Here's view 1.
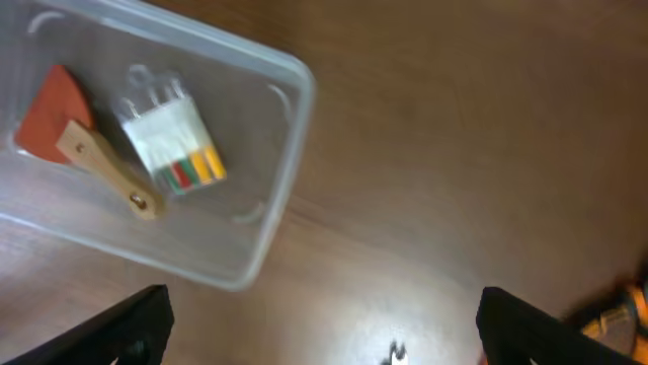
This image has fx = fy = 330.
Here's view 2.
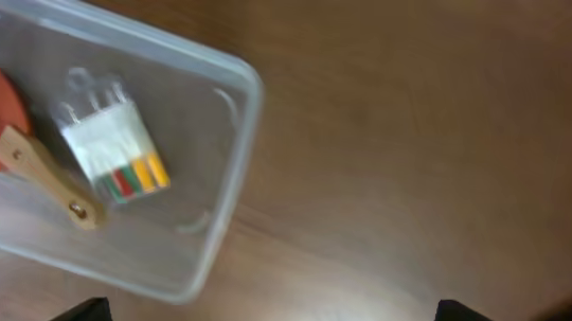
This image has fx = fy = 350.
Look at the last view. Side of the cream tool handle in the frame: left.
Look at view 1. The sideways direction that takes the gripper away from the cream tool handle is right.
